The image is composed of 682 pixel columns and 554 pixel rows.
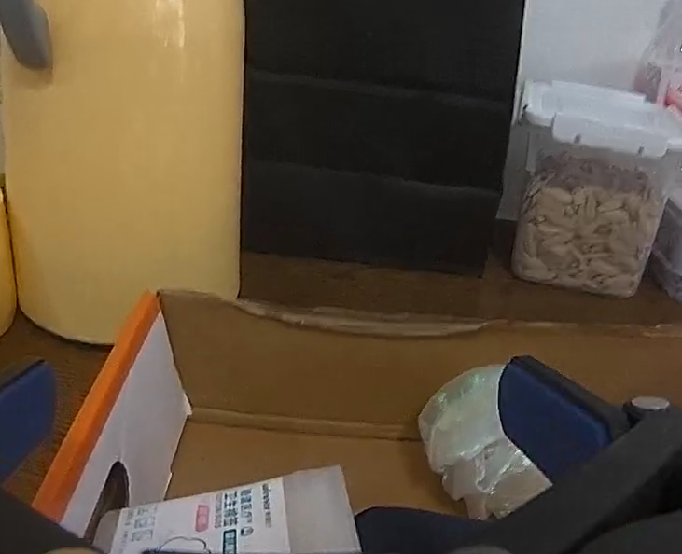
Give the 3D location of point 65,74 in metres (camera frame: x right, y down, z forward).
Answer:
(-0.128, -0.093, 0.298)

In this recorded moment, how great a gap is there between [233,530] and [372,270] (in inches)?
12.12

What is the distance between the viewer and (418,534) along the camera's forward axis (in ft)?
0.791

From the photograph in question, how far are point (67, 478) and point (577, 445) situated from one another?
14.8 centimetres

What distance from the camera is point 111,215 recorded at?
0.337 m

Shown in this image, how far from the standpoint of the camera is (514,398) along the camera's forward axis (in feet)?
0.440

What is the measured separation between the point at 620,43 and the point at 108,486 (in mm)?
498

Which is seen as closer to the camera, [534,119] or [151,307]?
[151,307]

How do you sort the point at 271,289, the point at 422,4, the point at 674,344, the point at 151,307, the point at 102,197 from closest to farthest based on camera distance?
1. the point at 151,307
2. the point at 674,344
3. the point at 102,197
4. the point at 422,4
5. the point at 271,289

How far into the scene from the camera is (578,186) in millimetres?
440

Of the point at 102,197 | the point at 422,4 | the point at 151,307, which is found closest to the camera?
the point at 151,307

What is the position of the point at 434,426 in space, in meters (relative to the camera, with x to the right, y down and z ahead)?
(0.038, 0.061, 0.279)

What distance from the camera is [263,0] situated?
0.424m

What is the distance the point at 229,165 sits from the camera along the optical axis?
37.8 centimetres

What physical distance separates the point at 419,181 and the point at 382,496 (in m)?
0.234

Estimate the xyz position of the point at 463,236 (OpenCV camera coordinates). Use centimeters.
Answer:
(8.4, -2.7, 47.4)

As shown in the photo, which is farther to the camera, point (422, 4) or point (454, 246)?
point (454, 246)

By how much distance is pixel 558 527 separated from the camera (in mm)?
71

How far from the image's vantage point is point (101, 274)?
35.0 centimetres

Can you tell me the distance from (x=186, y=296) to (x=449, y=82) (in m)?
0.234

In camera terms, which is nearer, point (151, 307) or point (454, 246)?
point (151, 307)

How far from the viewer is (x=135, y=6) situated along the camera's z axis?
0.295m

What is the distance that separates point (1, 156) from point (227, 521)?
1.146 ft
